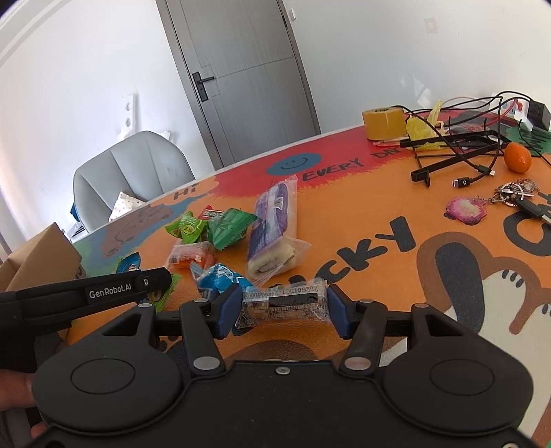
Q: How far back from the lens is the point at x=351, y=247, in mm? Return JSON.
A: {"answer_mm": 216}
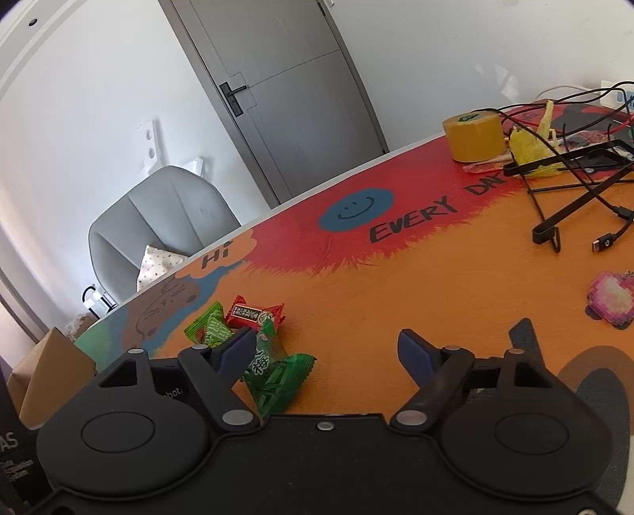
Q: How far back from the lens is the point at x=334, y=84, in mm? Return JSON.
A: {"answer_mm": 1574}
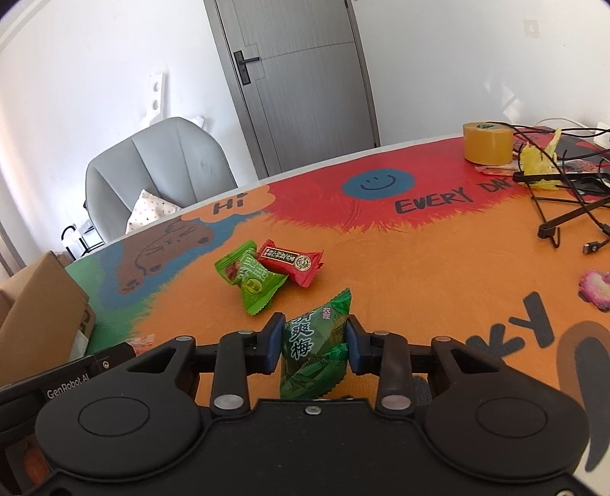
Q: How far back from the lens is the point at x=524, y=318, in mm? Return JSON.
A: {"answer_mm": 153}
